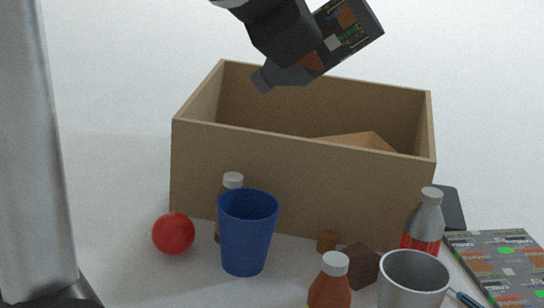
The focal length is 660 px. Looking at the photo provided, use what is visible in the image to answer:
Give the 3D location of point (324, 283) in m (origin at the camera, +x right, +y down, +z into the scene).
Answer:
(0.059, 0.145, 0.739)

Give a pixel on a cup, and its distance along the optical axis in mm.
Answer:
[246,235], 902 mm

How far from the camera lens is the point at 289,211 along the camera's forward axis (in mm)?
1036

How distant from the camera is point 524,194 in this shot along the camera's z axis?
1252 mm

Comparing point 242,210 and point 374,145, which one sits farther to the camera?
point 374,145

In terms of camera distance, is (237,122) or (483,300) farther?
(237,122)

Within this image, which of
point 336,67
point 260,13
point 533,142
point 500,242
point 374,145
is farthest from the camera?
point 336,67

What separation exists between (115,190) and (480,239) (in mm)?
616

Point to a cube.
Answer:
[361, 265]

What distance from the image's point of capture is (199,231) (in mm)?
1042

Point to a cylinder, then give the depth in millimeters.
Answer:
(326, 241), 1004 millimeters

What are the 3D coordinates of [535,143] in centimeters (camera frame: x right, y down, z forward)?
(58.7, -2.4, 147.1)

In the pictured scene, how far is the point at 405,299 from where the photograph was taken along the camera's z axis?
790 millimetres

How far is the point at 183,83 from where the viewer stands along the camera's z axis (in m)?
1.592

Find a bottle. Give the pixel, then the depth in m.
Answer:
(337, 45), 0.708 m

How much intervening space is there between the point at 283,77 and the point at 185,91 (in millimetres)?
843

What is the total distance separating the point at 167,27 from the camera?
1.972 m

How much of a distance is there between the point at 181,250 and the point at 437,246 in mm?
366

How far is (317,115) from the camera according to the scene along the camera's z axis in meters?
1.271

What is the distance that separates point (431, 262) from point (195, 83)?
0.897 metres

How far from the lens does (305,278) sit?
96.1 cm
